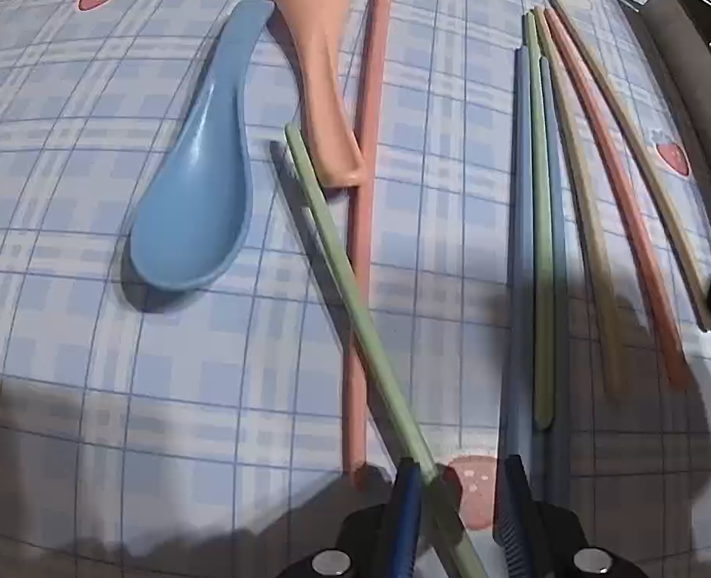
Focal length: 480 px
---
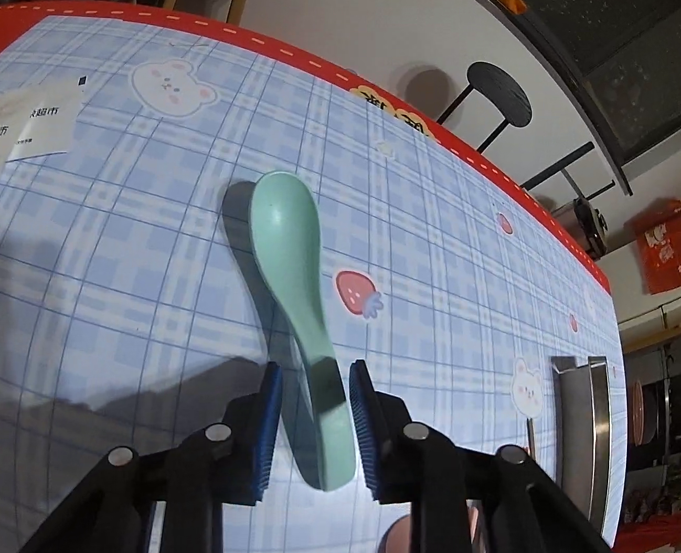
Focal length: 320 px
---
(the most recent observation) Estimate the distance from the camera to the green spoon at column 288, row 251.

about 15.3 cm

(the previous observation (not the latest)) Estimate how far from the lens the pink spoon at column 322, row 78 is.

about 17.8 cm

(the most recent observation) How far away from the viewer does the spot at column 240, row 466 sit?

about 6.2 cm

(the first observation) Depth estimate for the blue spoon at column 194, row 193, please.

about 14.5 cm

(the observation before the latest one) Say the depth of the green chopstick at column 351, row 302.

about 14.5 cm

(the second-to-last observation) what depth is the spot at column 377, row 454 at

about 13.6 cm

